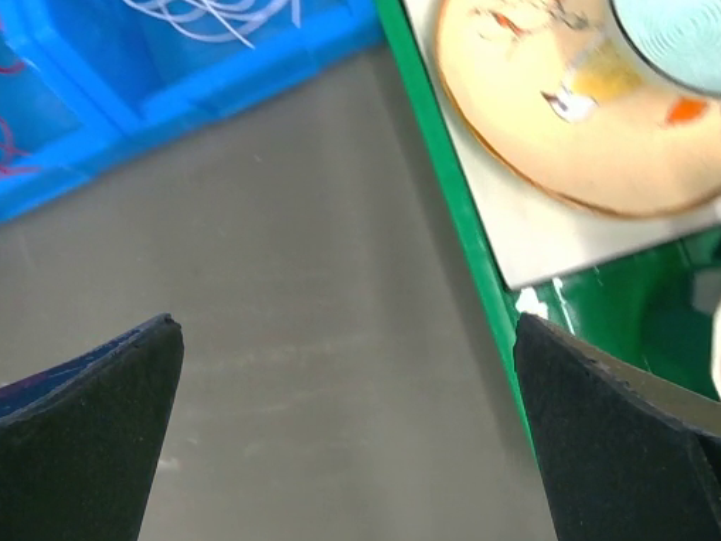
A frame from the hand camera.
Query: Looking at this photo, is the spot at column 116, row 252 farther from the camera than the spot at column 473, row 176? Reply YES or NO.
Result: YES
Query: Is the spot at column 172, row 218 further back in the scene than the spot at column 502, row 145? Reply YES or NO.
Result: YES
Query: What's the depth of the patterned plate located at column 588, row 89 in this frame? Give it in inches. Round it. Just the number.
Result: 12
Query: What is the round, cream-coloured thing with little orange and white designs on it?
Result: It looks like a decorated plate.
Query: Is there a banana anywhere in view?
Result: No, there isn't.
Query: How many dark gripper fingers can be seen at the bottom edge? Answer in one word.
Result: Two
